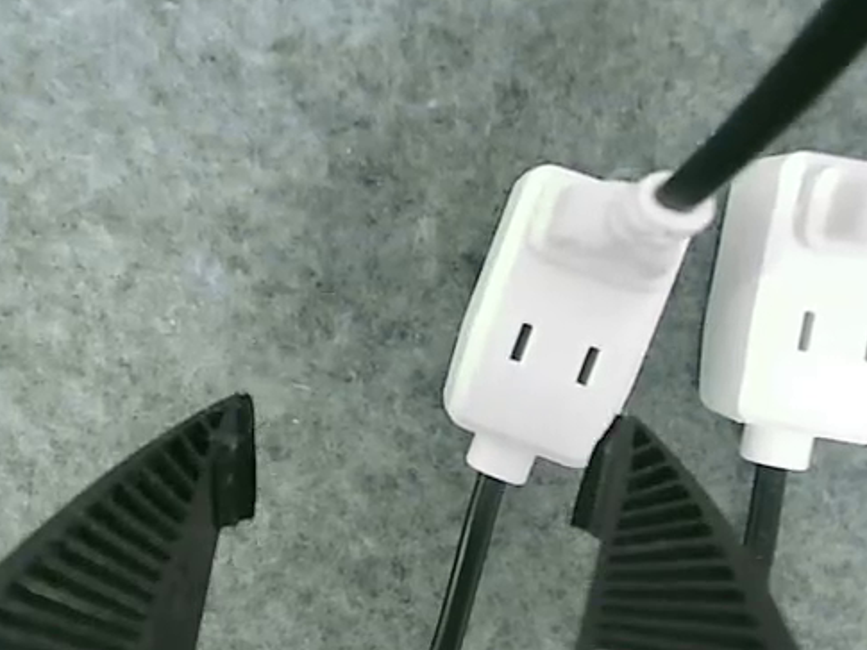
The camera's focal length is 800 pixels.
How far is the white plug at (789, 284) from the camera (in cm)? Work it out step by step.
Physical size ≈ 5.7 cm
Edges: (789, 154), (789, 468)
Apparent size = 468 - 154 = 314 px
Depth = focal length * physical size / apparent size = 800 * 5.7 / 314 = 14.5 cm
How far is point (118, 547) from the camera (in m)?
0.095
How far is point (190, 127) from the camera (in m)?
0.159
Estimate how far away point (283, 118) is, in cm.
15.9
